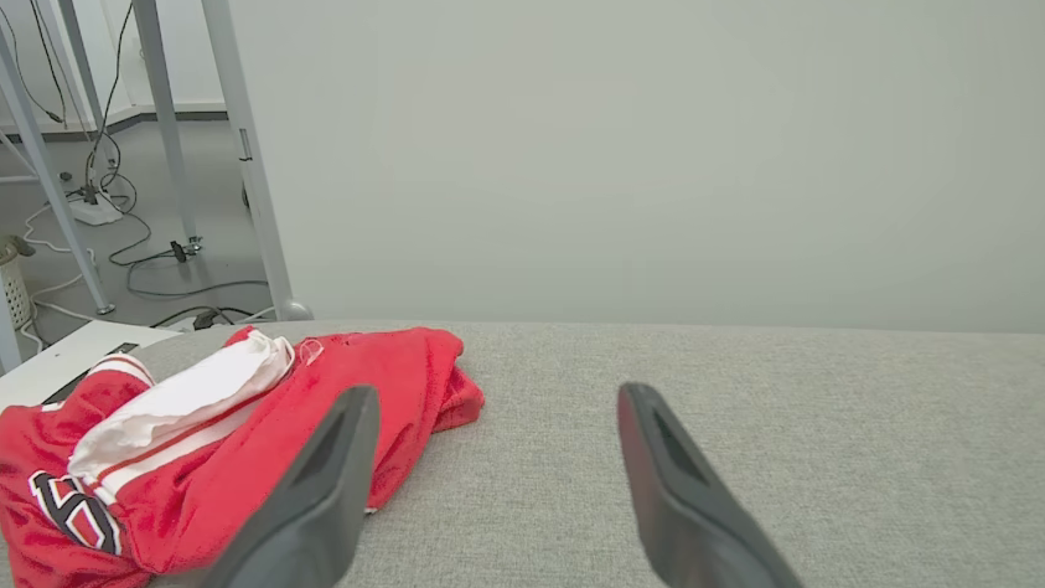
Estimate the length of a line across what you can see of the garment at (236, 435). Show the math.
Actual size ≈ 24.3 cm
Edges: (2, 530), (462, 345)
Apparent size = √((462 − 2)² + (530 − 345)²) = 496 px
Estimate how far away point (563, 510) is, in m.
0.294
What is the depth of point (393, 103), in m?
0.612
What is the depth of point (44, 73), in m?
2.316
